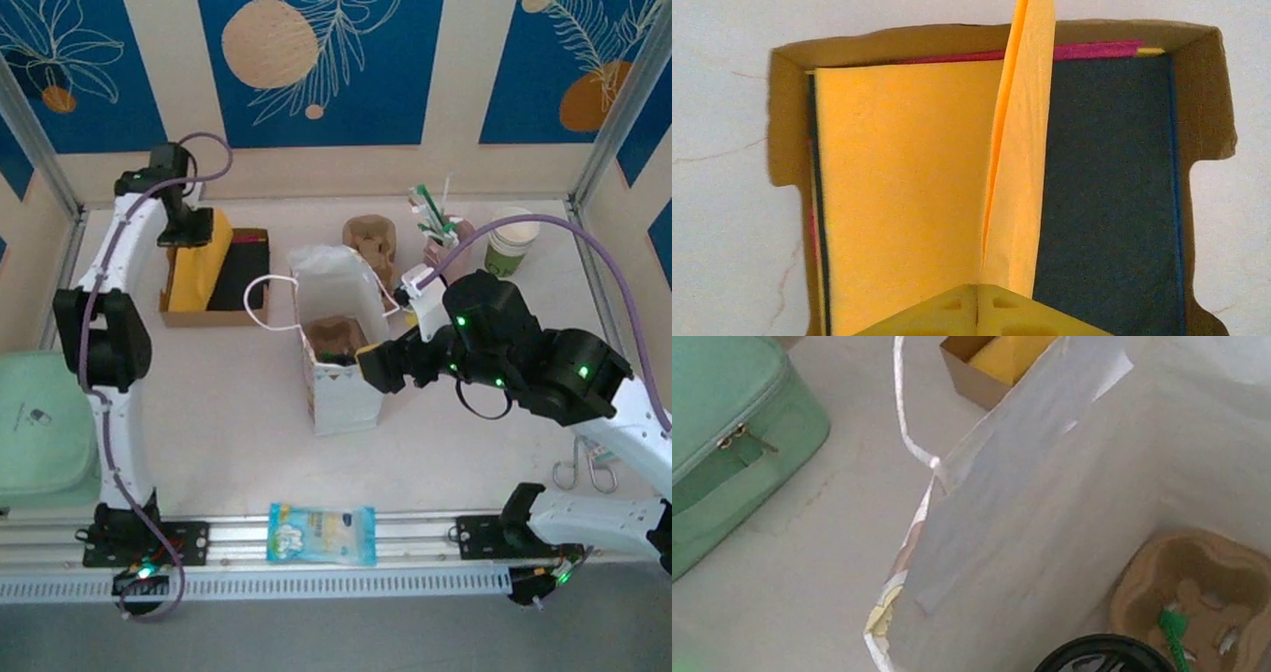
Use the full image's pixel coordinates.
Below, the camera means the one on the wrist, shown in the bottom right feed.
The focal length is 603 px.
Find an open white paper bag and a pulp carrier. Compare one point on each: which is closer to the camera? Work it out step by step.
Open white paper bag: at (1053, 522), depth ≈ 30.7 cm
Pulp carrier: at (1198, 599), depth ≈ 44.5 cm
Comparison: 30.7 < 44.5
Closer to the camera: open white paper bag
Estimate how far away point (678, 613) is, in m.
0.54
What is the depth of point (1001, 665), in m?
0.34
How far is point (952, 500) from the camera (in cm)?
21.5
